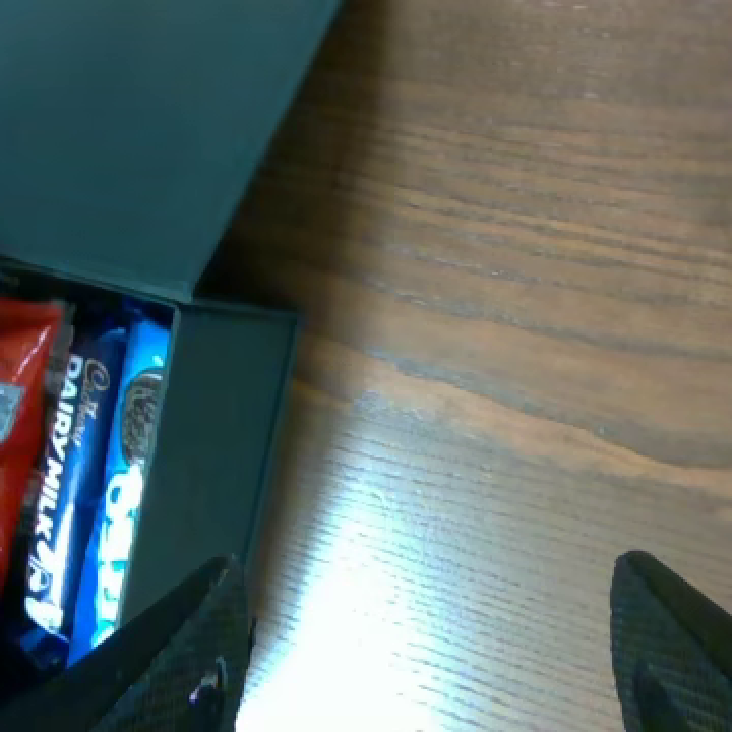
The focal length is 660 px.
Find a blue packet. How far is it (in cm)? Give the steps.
Pixel: (72, 466)
Opposite edges: (40, 663), (96, 330)
Size in the image = √((96 − 40)² + (663 − 330)²) = 338 px
Real size ≈ 13.5 cm
Depth = focal length × real size ÷ size in the image = 660 × 13.5 ÷ 338 = 26.4 cm
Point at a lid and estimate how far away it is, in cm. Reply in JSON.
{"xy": [35, 131], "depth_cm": 21.6}
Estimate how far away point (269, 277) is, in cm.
26.5
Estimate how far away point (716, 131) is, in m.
0.227
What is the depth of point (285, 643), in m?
0.268
